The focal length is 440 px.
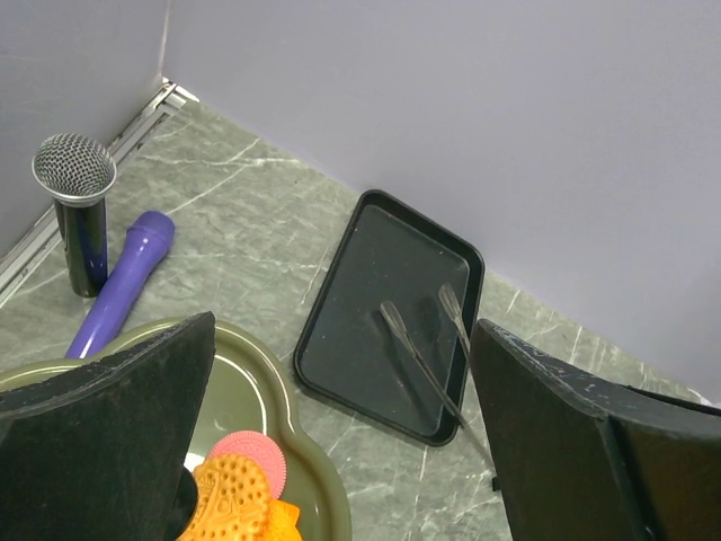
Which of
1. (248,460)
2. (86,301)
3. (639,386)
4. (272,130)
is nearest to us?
(248,460)

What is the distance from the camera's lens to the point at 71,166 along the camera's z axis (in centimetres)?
30.8

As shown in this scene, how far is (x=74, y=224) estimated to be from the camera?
0.355m

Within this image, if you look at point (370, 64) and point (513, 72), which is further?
point (370, 64)

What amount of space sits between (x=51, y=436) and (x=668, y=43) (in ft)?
1.946

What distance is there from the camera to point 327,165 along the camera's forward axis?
0.699 meters

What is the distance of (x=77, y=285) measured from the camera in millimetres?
454

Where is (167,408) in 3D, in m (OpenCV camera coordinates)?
(-0.050, 0.035, 0.113)

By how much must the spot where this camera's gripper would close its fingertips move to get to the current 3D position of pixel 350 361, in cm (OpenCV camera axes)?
(-0.5, 9.8, 43.0)

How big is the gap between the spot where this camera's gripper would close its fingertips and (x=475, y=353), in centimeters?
4.5

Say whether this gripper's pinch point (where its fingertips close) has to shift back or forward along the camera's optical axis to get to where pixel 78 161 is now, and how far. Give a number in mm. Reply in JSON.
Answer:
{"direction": "forward", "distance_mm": 160}

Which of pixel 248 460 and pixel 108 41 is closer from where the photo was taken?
pixel 248 460

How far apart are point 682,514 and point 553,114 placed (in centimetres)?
57.2

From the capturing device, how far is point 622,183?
23.05 inches

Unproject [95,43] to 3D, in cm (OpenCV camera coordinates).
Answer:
(-27.3, -23.8, 45.1)

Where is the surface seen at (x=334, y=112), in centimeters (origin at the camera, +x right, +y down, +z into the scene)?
(-3.5, -22.8, 62.4)

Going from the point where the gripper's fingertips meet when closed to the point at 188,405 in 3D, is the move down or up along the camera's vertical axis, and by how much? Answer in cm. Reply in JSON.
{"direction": "down", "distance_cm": 2.0}

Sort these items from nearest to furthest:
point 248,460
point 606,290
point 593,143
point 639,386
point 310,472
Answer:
point 248,460 → point 310,472 → point 593,143 → point 606,290 → point 639,386

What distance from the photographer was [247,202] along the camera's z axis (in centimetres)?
61.7

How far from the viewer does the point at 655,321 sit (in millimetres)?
768

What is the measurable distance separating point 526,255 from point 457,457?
0.344 m

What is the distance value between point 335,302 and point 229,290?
14.3cm

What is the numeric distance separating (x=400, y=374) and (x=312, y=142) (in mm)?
368

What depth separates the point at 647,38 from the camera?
453 millimetres

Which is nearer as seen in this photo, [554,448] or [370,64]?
[554,448]

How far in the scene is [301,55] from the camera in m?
0.572

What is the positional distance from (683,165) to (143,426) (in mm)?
657
